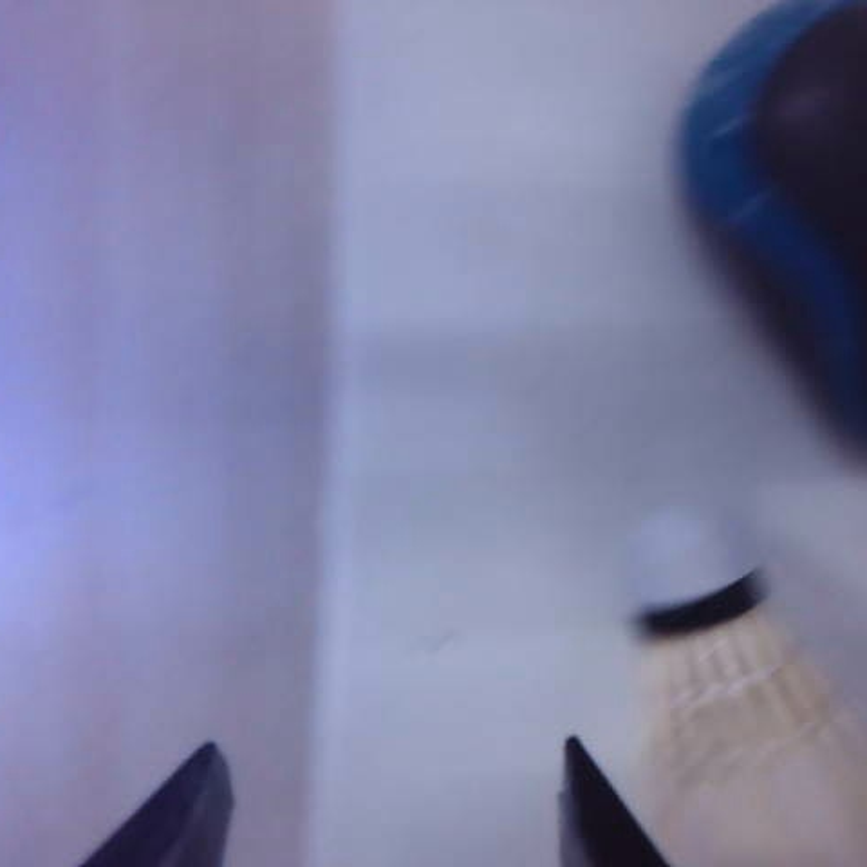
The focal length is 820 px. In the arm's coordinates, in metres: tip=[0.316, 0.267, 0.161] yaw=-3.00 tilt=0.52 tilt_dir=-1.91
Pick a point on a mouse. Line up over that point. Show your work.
Mouse: pixel (855, 161)
Spot straight below the gripper: (344, 566)
Offset right in the image ≈ 0.087 m
Offset up in the image ≈ 0.081 m
Image right, in the arm's axes = (cos(yaw), sin(yaw)) = (cos(-3.00), sin(-3.00)) = (-0.990, -0.141)
Image up, in the arm's axes = (-sin(yaw), cos(yaw)) = (0.141, -0.990)
Move = offset right · image right + offset up · image up = 0.087 · (-0.990, -0.141) + 0.081 · (0.141, -0.990) = (-0.075, -0.092) m
Goal = tip + move = (0.316, 0.267) + (-0.075, -0.092) = (0.241, 0.175) m
Distance to move = √((-0.075)² + (-0.092)²) = 0.119 m
Lined up before moving (within 0.02 m)? 0.119 ≥ 0.02, so no
